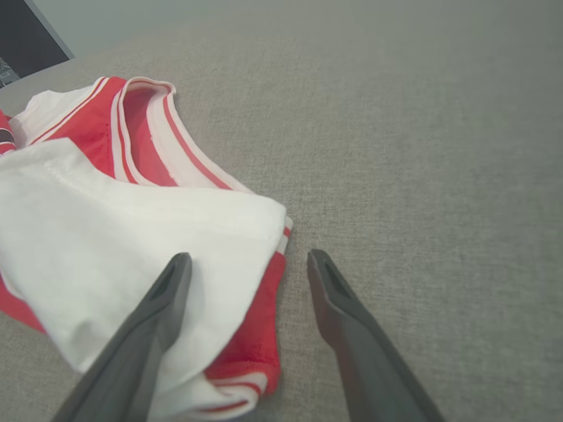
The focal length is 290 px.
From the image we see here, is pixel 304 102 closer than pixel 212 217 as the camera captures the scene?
No

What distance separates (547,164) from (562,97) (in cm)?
3.9

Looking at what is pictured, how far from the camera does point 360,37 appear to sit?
0.193m

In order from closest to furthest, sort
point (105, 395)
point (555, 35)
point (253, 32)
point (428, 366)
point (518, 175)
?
point (105, 395)
point (428, 366)
point (518, 175)
point (555, 35)
point (253, 32)

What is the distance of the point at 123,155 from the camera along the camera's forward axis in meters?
0.166

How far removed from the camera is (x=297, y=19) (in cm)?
23.1

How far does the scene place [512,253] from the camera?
106mm

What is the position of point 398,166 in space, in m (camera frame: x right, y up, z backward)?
(0.049, 0.019, -0.130)

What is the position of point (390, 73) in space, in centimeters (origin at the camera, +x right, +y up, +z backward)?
(5.9, 7.5, -16.4)

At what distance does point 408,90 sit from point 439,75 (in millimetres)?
18

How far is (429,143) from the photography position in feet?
0.438

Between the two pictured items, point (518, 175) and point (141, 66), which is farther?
point (141, 66)

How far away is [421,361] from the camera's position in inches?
3.74

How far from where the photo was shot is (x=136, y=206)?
12.3 cm

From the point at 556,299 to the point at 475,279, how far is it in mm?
23

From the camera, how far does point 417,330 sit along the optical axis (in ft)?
0.325

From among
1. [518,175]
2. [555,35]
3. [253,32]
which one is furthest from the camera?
[253,32]

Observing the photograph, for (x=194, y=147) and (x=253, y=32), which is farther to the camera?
(x=253, y=32)

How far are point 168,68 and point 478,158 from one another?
0.234 meters

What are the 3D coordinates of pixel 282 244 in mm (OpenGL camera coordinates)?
(0, -13, -117)

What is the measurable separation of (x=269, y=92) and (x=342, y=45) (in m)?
0.059

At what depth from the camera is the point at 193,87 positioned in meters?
0.207

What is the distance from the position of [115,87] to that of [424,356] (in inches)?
10.25
